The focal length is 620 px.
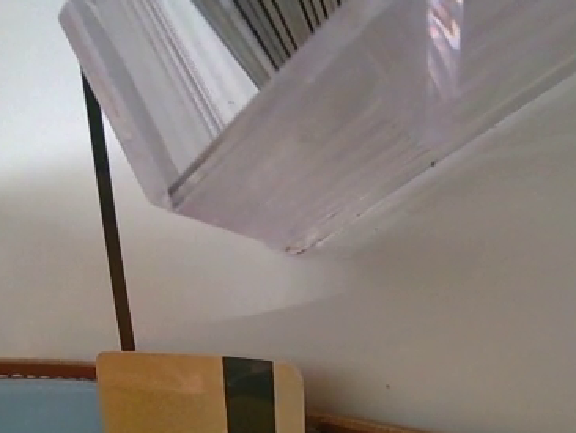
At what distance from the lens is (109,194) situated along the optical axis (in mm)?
123

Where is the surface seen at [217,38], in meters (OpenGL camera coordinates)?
(-0.012, 0.030, -0.107)

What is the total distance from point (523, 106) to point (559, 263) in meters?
0.022

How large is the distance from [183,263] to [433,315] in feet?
0.156

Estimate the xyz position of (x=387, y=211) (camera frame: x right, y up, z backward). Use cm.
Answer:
(1.5, 0.1, -9.5)

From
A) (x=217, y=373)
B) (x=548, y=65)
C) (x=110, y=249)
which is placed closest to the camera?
(x=548, y=65)

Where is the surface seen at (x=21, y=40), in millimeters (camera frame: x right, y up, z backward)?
(-56, 37, -132)

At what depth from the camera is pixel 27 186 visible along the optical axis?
135 millimetres

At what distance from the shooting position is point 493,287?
0.087 metres

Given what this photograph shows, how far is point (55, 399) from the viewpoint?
0.123 metres

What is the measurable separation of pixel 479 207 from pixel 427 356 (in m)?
0.024

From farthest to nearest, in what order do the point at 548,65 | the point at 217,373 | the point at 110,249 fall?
the point at 110,249
the point at 217,373
the point at 548,65

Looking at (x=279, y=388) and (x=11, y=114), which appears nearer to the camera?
(x=279, y=388)

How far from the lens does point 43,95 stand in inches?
5.14

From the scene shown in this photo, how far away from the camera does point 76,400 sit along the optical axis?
0.400 feet

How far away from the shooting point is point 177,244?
11.6 centimetres

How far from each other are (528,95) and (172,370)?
0.071m

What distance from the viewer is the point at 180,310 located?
11.7cm

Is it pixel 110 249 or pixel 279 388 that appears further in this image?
pixel 110 249

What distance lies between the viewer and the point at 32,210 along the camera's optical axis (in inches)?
5.33

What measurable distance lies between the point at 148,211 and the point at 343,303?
0.043 m

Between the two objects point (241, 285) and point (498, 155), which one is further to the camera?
point (241, 285)
